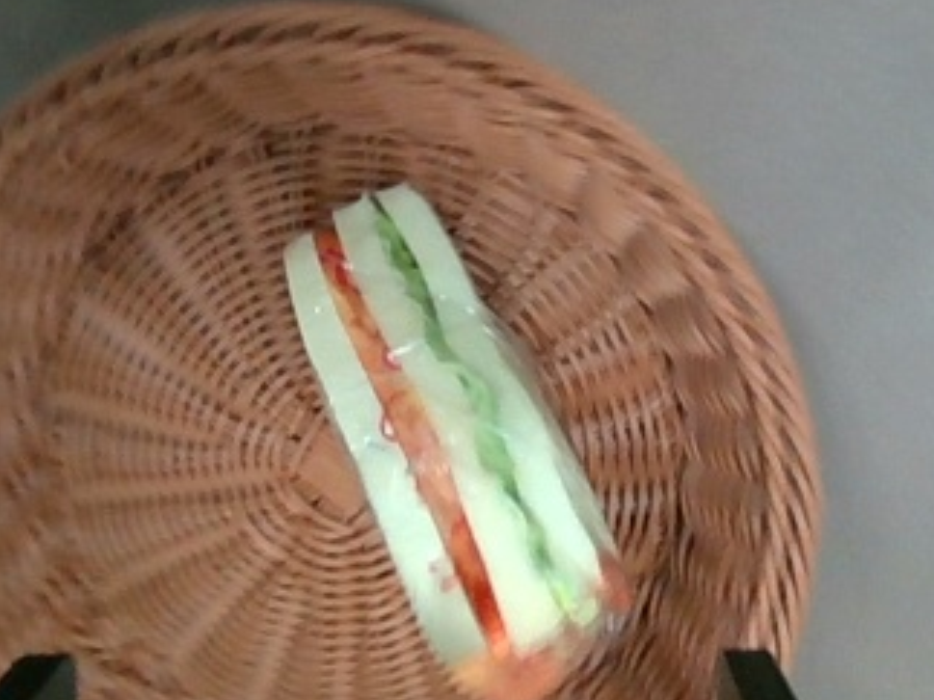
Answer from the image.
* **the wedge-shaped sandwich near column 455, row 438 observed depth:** 29.2 centimeters
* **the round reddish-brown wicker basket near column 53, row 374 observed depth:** 35.8 centimeters
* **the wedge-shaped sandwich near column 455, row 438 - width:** 5.3 centimeters
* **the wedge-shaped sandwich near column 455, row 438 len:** 14.5 centimeters
